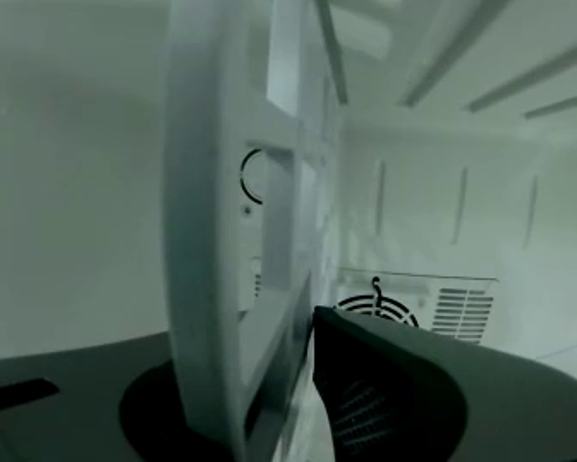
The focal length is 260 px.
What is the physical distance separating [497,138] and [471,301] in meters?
0.12

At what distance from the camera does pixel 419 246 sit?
7.06 inches

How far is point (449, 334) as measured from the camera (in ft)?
0.63

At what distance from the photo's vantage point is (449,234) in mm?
172

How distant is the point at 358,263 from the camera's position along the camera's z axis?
0.19 meters

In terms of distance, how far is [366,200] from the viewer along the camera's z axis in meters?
0.18

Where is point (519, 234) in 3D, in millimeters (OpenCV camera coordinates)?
(172, 10, 158)

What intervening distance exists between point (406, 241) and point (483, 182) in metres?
0.07

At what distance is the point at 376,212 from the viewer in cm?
18.1

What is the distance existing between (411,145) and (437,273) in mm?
98

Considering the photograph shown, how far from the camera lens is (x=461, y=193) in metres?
0.16

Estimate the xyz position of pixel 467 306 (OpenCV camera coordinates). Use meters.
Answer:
(0.140, 0.064, 0.182)

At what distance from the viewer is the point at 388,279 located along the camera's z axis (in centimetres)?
19.1

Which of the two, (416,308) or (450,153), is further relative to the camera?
(416,308)

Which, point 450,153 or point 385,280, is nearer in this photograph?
point 450,153

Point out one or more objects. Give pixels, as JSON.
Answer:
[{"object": "shelf", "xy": [213, 170]}]

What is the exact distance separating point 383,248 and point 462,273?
2.58 inches
